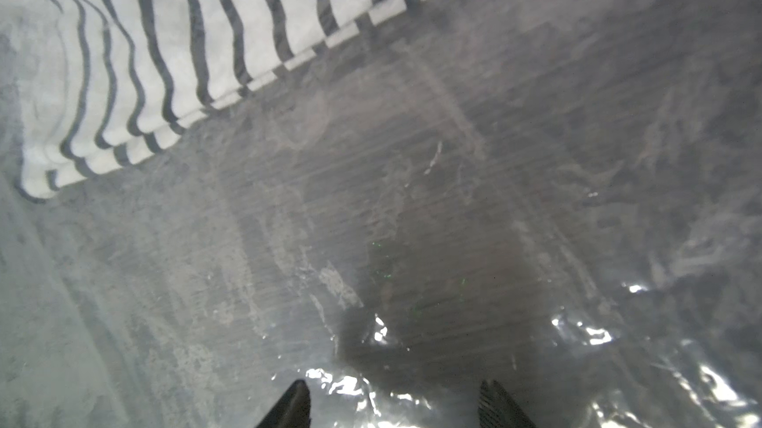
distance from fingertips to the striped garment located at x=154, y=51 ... 16.9 cm
